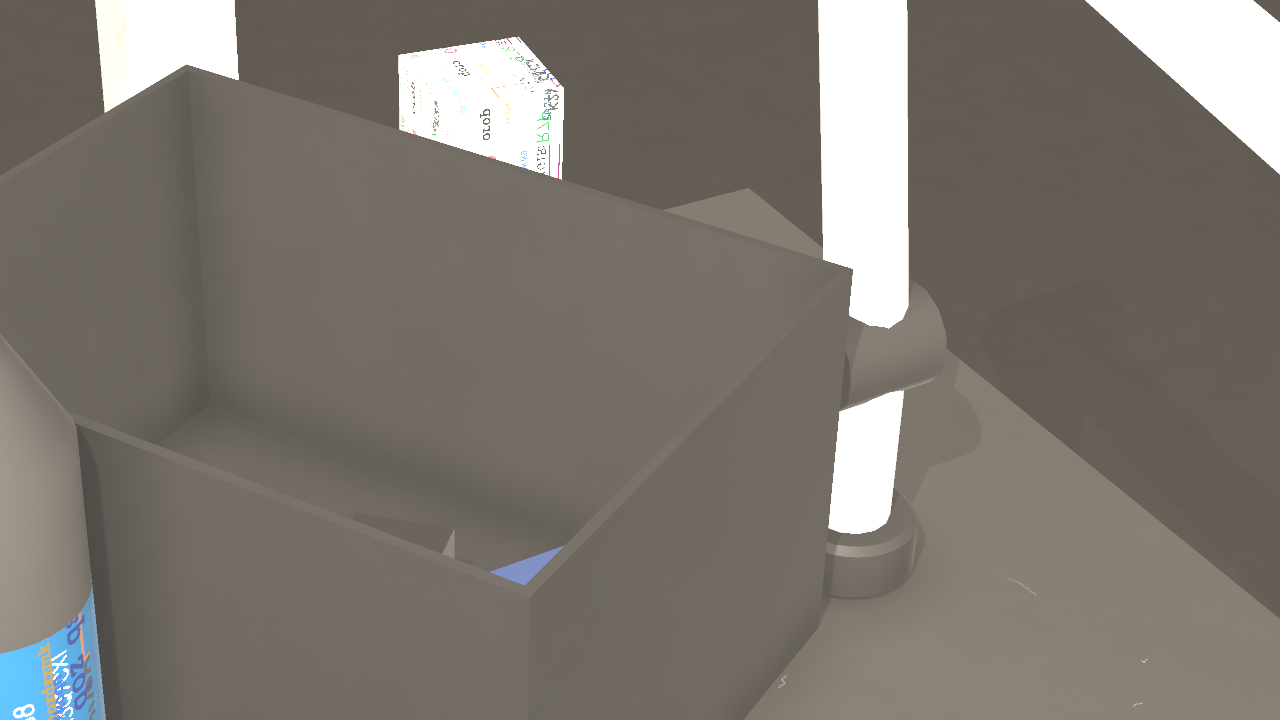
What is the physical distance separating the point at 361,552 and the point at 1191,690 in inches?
19.34

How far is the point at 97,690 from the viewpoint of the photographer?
1.12 metres

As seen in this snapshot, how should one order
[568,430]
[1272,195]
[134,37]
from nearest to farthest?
1. [568,430]
2. [134,37]
3. [1272,195]

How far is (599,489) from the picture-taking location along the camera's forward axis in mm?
1370

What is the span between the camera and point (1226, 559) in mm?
2803

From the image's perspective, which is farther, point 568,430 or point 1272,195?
point 1272,195

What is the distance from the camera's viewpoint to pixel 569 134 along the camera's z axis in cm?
358.4

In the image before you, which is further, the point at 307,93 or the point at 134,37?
the point at 307,93

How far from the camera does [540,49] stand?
380.8 cm

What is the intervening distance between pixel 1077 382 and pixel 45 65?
1.59m

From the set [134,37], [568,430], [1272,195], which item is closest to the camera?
[568,430]

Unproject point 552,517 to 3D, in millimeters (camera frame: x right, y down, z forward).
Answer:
(-48, 86, 1398)

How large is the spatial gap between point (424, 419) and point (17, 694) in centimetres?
38.0

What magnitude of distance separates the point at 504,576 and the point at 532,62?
0.30m

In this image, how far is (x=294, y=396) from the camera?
1.46 meters

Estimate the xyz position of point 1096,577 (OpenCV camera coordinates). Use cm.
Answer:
(24.9, 11.9, 139.0)

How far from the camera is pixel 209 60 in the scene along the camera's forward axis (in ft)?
10.75

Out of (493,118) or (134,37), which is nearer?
(493,118)

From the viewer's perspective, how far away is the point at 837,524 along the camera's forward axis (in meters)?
1.36

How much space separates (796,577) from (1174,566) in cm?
24.3

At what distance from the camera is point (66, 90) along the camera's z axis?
363.9 centimetres

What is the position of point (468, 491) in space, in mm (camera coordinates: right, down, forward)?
(-96, 73, 1421)

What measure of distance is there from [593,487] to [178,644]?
0.31m
